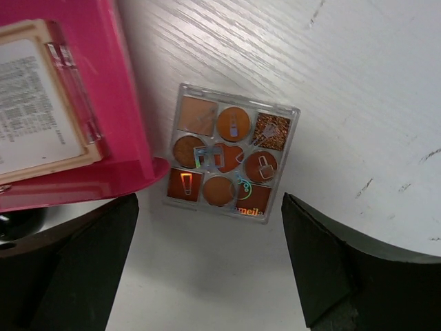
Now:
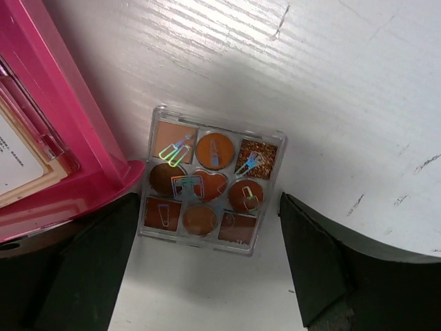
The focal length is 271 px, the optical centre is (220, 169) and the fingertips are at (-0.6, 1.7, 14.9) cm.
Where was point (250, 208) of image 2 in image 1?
[266, 176]
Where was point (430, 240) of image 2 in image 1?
[428, 228]
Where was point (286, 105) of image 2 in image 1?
[310, 87]
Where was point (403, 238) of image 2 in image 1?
[404, 224]
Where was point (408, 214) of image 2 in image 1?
[411, 202]
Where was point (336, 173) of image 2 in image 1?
[348, 155]
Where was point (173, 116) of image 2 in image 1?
[196, 91]
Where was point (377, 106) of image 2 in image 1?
[392, 97]
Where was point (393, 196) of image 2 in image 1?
[398, 183]
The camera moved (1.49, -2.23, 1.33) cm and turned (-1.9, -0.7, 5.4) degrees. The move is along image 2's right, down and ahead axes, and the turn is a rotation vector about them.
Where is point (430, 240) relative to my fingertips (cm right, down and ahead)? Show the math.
Same point in image 1: (428, 228)
Lens distortion: small
Corrected for the turn = (428, 228) rotated by (1.9, 0.7, -5.4) degrees = (436, 199)
Shift in y = 199 − 240 = -41 px
Pixels from centre = 199 − 169 = 30 px
Depth = (focal length × move down − pixels from centre × move ahead) ÷ shift = (271 × (-2.23) − 30 × 1.33) ÷ (-41) = (-604.33 − 39.9) ÷ (-41) = -644.23 ÷ (-41) = 15.7 cm
Right of the camera ≈ 12.3 cm
Down from the camera ≈ 4.2 cm
Offset = (right, down, depth) − fingertips = (12.3, 4.2, 15.7) − (-0.6, 1.7, 14.9) = (12.9, 2.5, 0.8) cm
Would closing now pinch that exact spot? no
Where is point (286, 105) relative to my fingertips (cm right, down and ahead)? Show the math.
Same point in image 1: (310, 87)
Lens distortion: small
Corrected for the turn = (310, 87) rotated by (1.9, 0.7, -5.4) degrees = (306, 68)
Shift in y = 68 − 105 = -37 px
Pixels from centre = 68 − 169 = -101 px
Depth = (focal length × move down − pixels from centre × move ahead) ÷ shift = (271 × (-2.23) − (-101) × 1.33) ÷ (-37) = (-604.33 − (-134.33)) ÷ (-37) = -470 ÷ (-37) = 12.7 cm
Right of the camera = (x − centre x) × depth ÷ focal length = (286 − 220) × 12.7 ÷ 271 = 3.1 cm
Down from the camera = (y − centre y) × depth ÷ focal length = (105 − 169) × 12.7 ÷ 271 = -3.0 cm
Offset = (right, down, depth) − fingertips = (3.1, -3.0, 12.7) − (-0.6, 1.7, 14.9) = (3.7, -4.7, -2.2) cm
Would closing now pinch that exact spot? no
